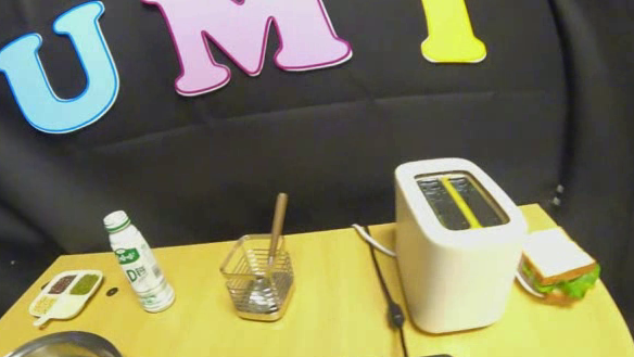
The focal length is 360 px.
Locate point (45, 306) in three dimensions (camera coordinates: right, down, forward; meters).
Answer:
(-0.546, 0.294, 0.509)

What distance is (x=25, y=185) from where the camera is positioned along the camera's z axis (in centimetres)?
66.8

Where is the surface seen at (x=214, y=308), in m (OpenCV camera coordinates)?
(-0.156, 0.235, 0.502)

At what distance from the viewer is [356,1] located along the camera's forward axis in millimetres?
633

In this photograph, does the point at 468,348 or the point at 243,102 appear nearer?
the point at 468,348

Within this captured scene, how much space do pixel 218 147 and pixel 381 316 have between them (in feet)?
1.649

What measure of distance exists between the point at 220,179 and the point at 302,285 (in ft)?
1.148

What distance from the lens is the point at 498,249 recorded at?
0.328 m

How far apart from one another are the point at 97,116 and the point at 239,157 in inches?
13.22

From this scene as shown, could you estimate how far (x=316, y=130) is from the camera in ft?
2.403

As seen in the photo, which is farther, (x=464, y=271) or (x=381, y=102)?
(x=381, y=102)

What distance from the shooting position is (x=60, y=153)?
0.672 metres

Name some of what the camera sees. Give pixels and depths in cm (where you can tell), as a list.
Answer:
- white toaster (454, 244): 33.6 cm
- sandwich (558, 265)

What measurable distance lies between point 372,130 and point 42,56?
75.4 cm

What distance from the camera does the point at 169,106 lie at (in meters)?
0.673

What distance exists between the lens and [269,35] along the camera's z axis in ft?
2.109

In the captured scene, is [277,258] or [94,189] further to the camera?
[94,189]

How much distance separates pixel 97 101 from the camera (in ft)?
2.063
